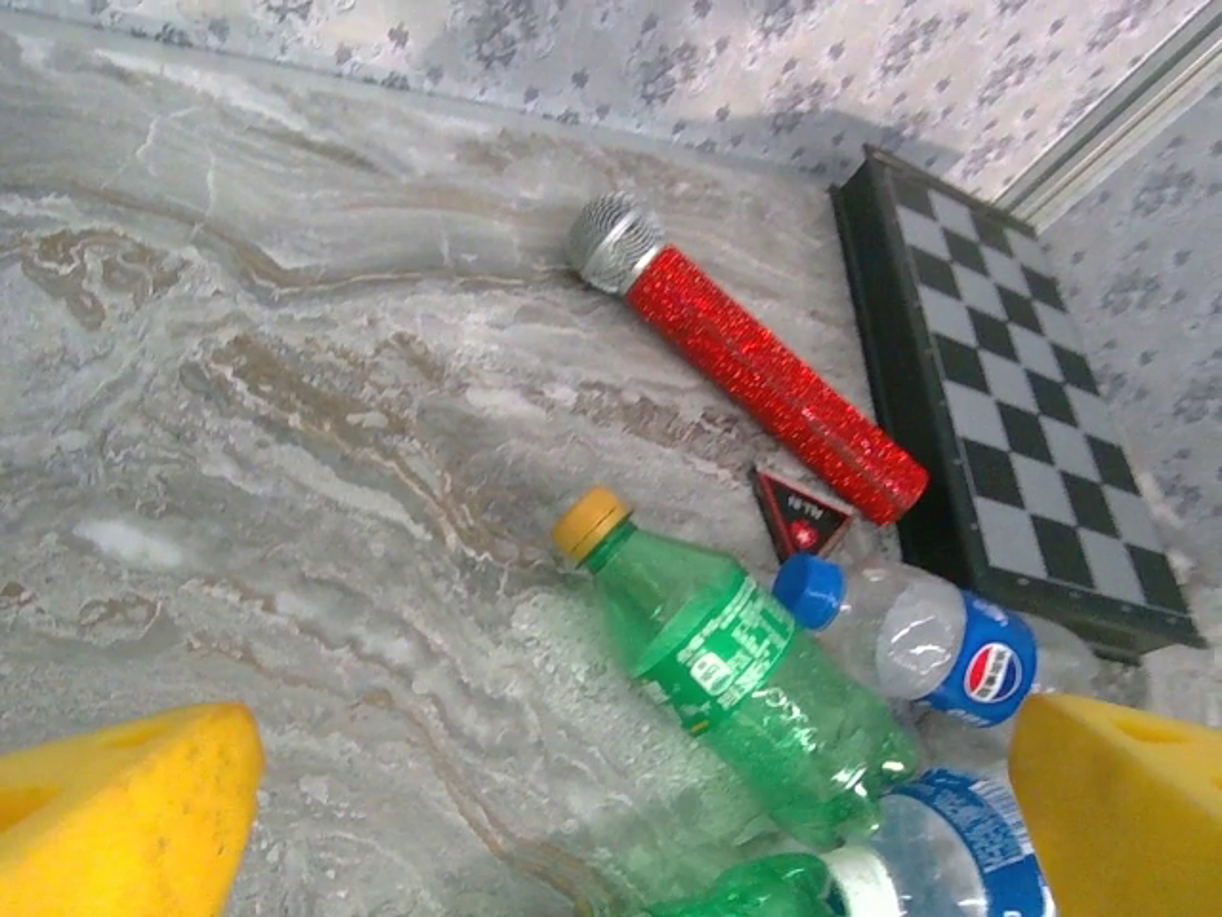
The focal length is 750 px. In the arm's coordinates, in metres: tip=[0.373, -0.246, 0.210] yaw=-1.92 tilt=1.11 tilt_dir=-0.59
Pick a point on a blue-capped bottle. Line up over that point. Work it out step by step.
Blue-capped bottle: pixel (938, 646)
Where the gripper would land: (364, 881)
Gap right in the picture ≈ 0.208 m
Gap up in the picture ≈ 0.092 m
Picture right, in the arm's axes = (cos(yaw), sin(yaw)) = (cos(-1.92), sin(-1.92)) = (-0.342, -0.940)
Picture up, in the arm's axes = (-sin(yaw), cos(yaw)) = (0.940, -0.342)
Move = gap right × picture right + gap up × picture up = 0.208 × (-0.342, -0.940) + 0.092 × (0.940, -0.342) = (0.015, -0.227) m
Target = tip + move = (0.373, -0.246) + (0.015, -0.227) = (0.388, -0.473) m
Distance to move = √(0.015² + (-0.227)²) = 0.227 m
Lined up to begin with (within 0.02 m)? 0.227 ≥ 0.02, so no
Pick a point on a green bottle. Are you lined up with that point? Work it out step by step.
Green bottle: pixel (755, 669)
Where the gripper would land: (364, 881)
Gap right in the picture ≈ 0.111 m
Gap up in the picture ≈ 0.067 m
Picture right, in the arm's axes = (cos(yaw), sin(yaw)) = (cos(-1.92), sin(-1.92)) = (-0.342, -0.940)
Picture up, in the arm's axes = (-sin(yaw), cos(yaw)) = (0.940, -0.342)
Move = gap right × picture right + gap up × picture up = 0.111 × (-0.342, -0.940) + 0.067 × (0.940, -0.342) = (0.025, -0.127) m
Target = tip + move = (0.373, -0.246) + (0.025, -0.127) = (0.398, -0.373) m
Distance to move = √(0.025² + (-0.127)²) = 0.129 m
Lined up (within 0.02 m)? 0.129 ≥ 0.02, so no
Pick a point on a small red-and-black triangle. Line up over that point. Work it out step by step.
Small red-and-black triangle: pixel (802, 509)
Where the gripper would land: (364, 881)
Gap right in the picture ≈ 0.184 m
Gap up in the picture ≈ 0.177 m
Picture right, in the arm's axes = (cos(yaw), sin(yaw)) = (cos(-1.92), sin(-1.92)) = (-0.342, -0.940)
Picture up, in the arm's axes = (-sin(yaw), cos(yaw)) = (0.940, -0.342)
Move = gap right × picture right + gap up × picture up = 0.184 × (-0.342, -0.940) + 0.177 × (0.940, -0.342) = (0.103, -0.233) m
Target = tip + move = (0.373, -0.246) + (0.103, -0.233) = (0.476, -0.479) m
Distance to move = √(0.103² + (-0.233)²) = 0.255 m
Lined up to begin with (within 0.02 m)? 0.255 ≥ 0.02, so no
